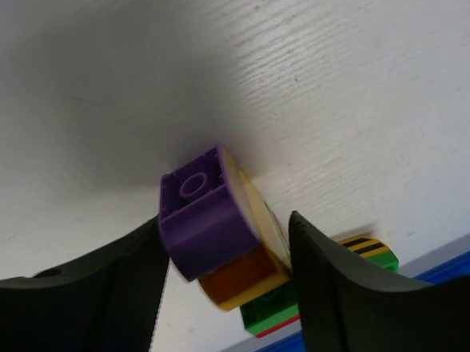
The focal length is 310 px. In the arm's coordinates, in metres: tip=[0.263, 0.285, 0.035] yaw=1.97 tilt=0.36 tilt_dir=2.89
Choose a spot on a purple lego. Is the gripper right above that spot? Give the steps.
Purple lego: at (208, 226)
Where the gripper would land: (229, 215)
Offset right in the image ≈ -0.014 m
Offset up in the image ≈ 0.026 m, after correcting for the viewing angle (in raw pixels, the point is below the landing spot)
Image right, in the arm's axes = (cos(yaw), sin(yaw)) = (cos(1.97), sin(1.97)) = (-0.389, 0.921)
Image up, in the arm's axes = (-sin(yaw), cos(yaw)) = (-0.921, -0.389)
Move = offset right × image right + offset up × image up = -0.014 × (-0.389, 0.921) + 0.026 × (-0.921, -0.389) = (-0.018, -0.023) m
Target = tip + move = (0.263, 0.285) + (-0.018, -0.023) = (0.245, 0.262) m
Distance to move = √((-0.018)² + (-0.023)²) = 0.029 m
Lined up (within 0.02 m)? 0.029 ≥ 0.02, so no
